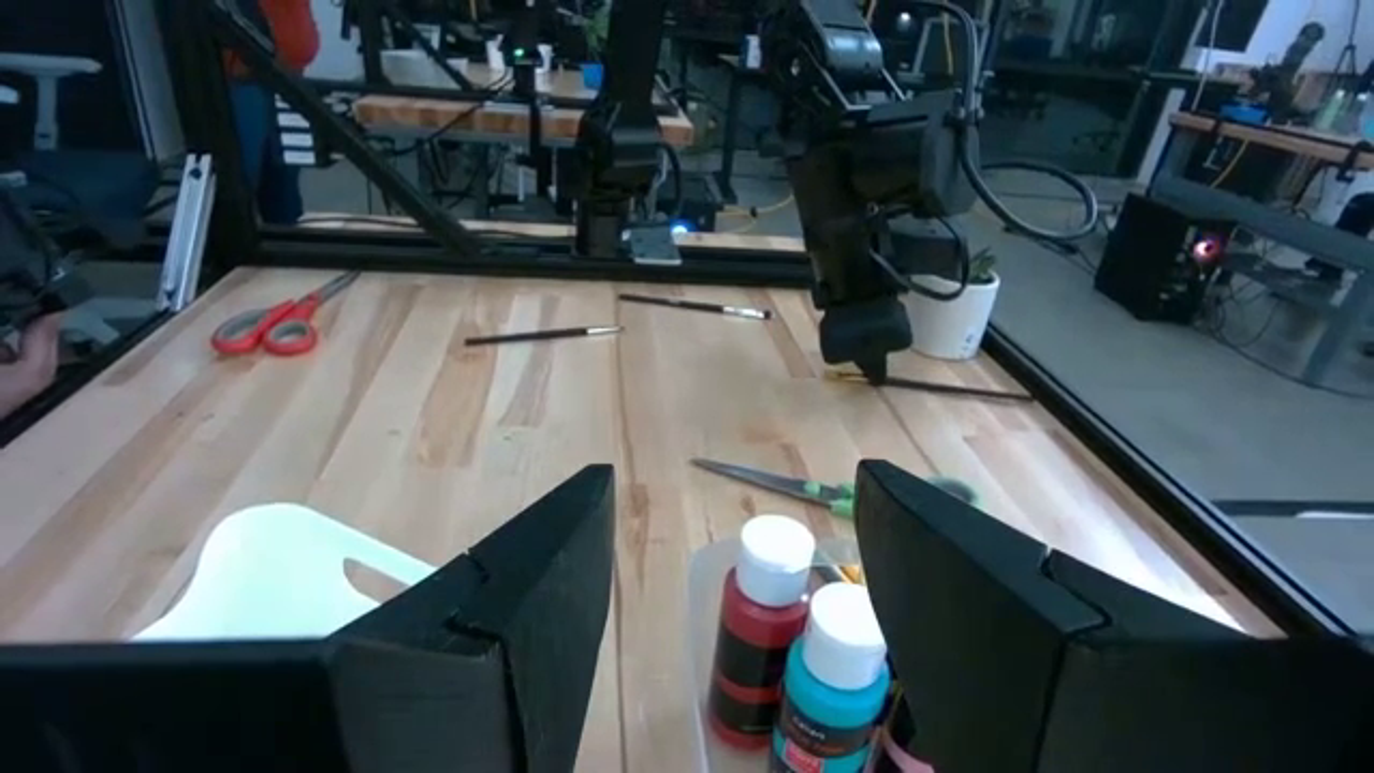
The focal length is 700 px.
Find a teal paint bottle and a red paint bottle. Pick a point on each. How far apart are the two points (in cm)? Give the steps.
Teal paint bottle: pixel (838, 677), depth ≈ 22.7 cm
Red paint bottle: pixel (765, 580), depth ≈ 24.2 cm
Difference in the image plane ≈ 3.5 cm
Depth difference = 24.2 − 22.7 = 1.5 cm
Total distance = √(difference in the image plane² + depth difference²) = √(3.5² + 1.5²) = 3.8 cm
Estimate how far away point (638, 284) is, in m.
0.731
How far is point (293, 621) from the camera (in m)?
0.287
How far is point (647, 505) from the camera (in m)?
0.422
